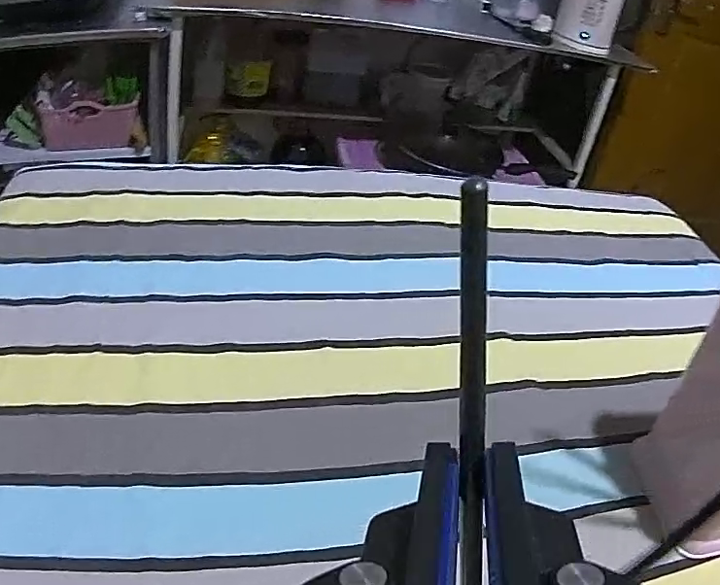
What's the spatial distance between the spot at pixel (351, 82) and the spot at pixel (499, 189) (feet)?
About 3.3 ft, straight-line.
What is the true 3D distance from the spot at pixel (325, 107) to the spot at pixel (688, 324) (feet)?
That's roughly 4.1 ft.
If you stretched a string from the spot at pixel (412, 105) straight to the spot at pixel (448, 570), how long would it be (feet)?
Roughly 5.2 ft.
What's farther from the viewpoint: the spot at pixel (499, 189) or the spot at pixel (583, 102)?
The spot at pixel (583, 102), I'd say.
